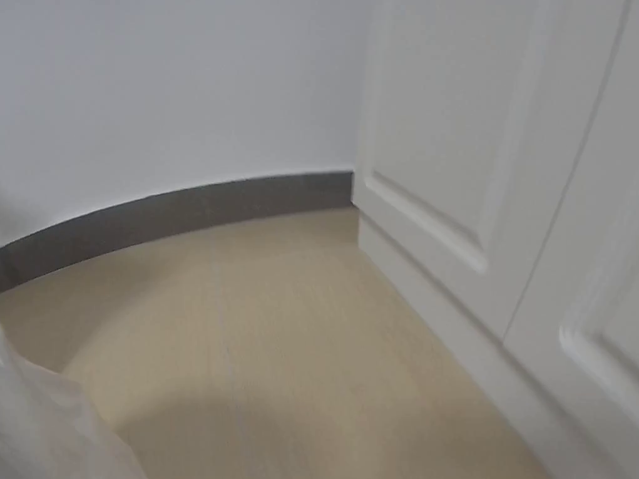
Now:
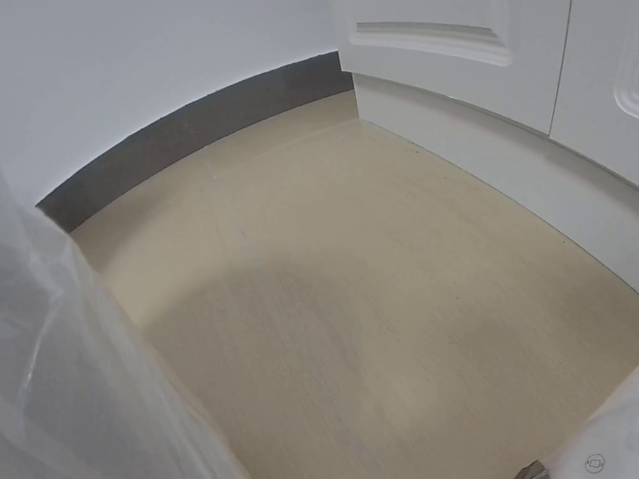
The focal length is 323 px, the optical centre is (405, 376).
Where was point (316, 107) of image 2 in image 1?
[323, 218]
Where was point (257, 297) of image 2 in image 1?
[228, 424]
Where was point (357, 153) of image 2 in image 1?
[345, 289]
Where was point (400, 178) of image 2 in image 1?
[375, 329]
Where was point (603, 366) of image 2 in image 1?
out of view
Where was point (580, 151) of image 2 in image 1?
[523, 364]
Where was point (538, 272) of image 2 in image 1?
[469, 453]
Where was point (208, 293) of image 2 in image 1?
[186, 404]
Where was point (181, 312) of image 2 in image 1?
[159, 414]
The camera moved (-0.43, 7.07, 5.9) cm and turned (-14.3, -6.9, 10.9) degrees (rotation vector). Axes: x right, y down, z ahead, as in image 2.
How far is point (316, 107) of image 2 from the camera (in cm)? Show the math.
Match in image 1: (323, 218)
Lens distortion: too large to triangulate
Depth ≈ 52.8 cm
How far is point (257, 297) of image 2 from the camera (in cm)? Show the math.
Match in image 1: (228, 424)
Lens distortion: too large to triangulate
Depth ≈ 27.2 cm
